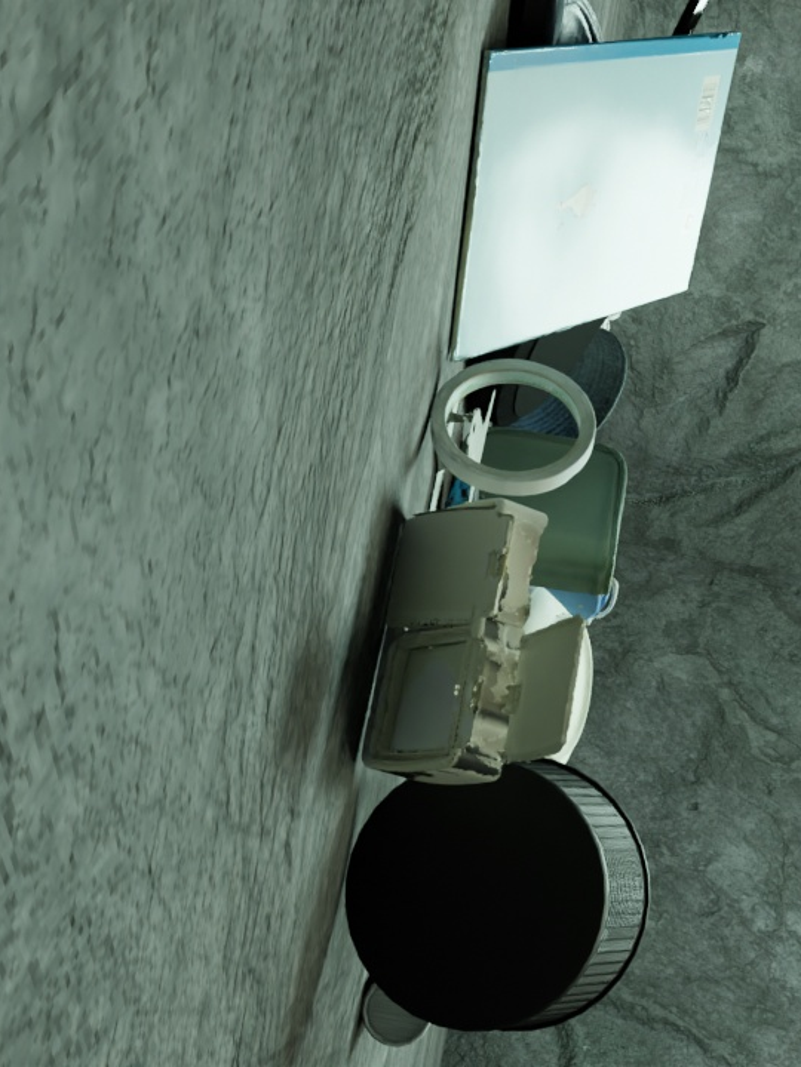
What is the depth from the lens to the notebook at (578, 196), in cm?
84.8
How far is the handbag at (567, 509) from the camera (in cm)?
97.2
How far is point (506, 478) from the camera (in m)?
0.759
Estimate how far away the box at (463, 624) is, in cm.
66.6
